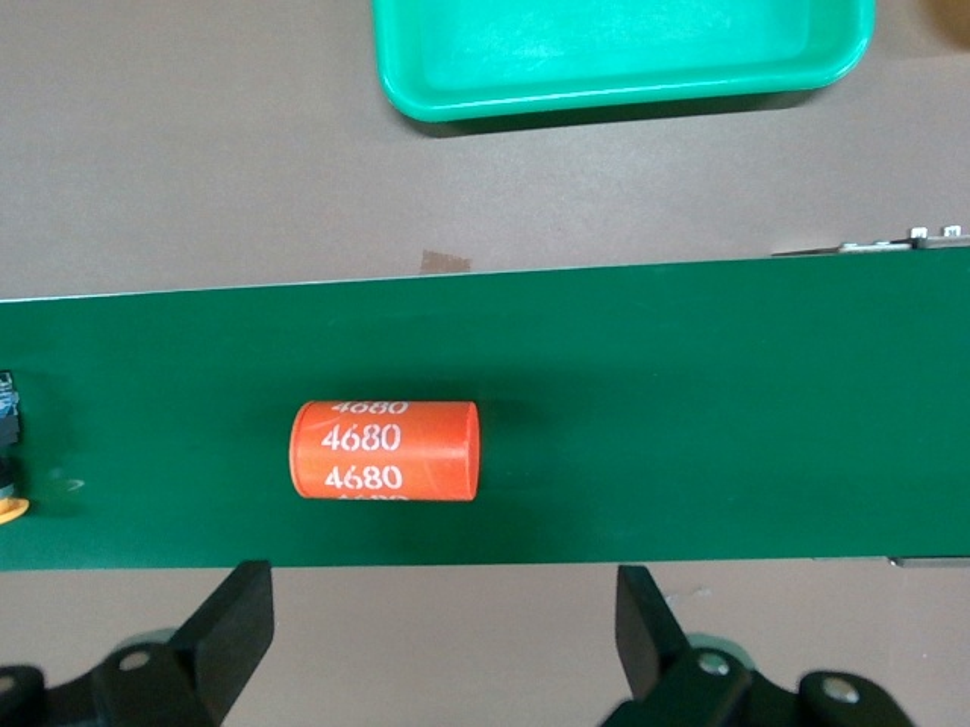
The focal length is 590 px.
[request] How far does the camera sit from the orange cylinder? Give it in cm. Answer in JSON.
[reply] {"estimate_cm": 25.0}
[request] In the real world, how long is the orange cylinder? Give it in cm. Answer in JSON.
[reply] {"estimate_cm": 8.2}
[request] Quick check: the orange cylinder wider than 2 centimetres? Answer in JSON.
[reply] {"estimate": true}
